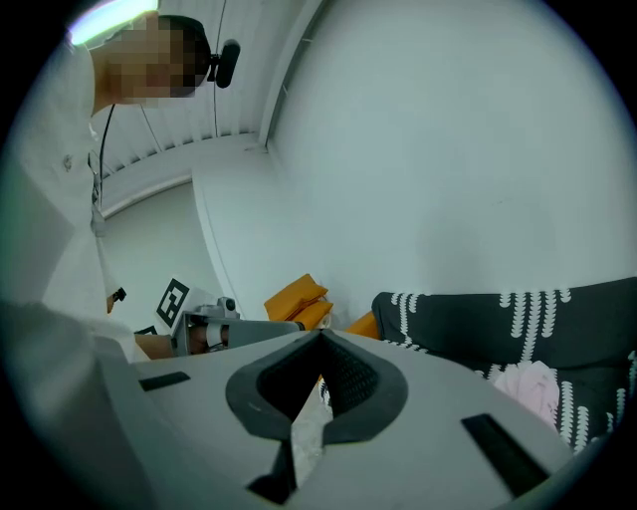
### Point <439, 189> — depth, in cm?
Roughly 53.0 centimeters

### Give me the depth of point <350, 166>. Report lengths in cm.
Roughly 90.6 centimeters

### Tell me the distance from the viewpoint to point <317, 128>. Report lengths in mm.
Roughly 1030 millimeters

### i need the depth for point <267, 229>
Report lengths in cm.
Roughly 158.9 centimeters

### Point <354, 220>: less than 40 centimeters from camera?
No

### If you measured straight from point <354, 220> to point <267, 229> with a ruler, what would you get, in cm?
Roughly 100.1 centimeters

